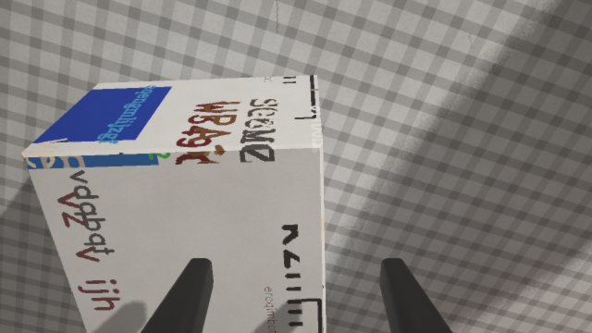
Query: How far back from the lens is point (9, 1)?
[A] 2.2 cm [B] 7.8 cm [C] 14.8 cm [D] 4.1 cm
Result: [C]
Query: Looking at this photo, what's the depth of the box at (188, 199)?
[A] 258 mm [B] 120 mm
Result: [B]
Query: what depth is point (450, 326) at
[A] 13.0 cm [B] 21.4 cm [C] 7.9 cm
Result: [B]
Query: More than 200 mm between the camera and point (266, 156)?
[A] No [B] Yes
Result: [A]
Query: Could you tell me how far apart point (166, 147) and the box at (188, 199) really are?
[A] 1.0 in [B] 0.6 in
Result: [B]
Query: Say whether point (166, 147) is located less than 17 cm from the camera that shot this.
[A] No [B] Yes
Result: [B]
